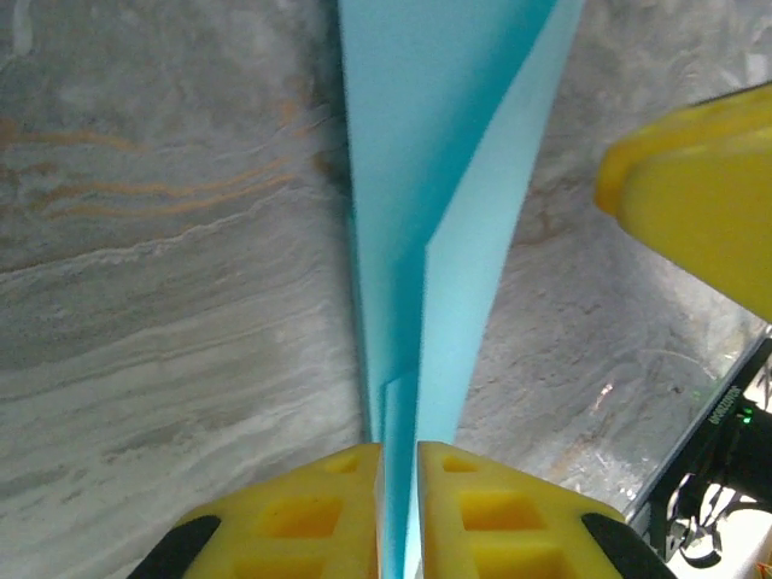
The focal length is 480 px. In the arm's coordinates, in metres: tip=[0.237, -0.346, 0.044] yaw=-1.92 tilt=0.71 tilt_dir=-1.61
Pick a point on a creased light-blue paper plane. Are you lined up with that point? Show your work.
Creased light-blue paper plane: at (451, 79)
Spot straight below the gripper: (320, 410)
Error right in the picture ~ 0.036 m
Error up in the picture ~ 0.078 m
Picture right, in the arm's axes = (cos(yaw), sin(yaw)) = (cos(-1.92), sin(-1.92)) = (-0.342, -0.940)
Picture up, in the arm's axes = (-sin(yaw), cos(yaw)) = (0.940, -0.342)
Move = error right * picture right + error up * picture up = 0.036 * (-0.342, -0.940) + 0.078 * (0.940, -0.342) = (0.061, -0.061) m
New position = tip + move = (0.237, -0.346) + (0.061, -0.061) = (0.298, -0.407) m
Length of the move = sqrt(0.061**2 + (-0.061)**2) = 0.086 m
Lined up (within 0.02 m)? 0.086 >= 0.02, so no
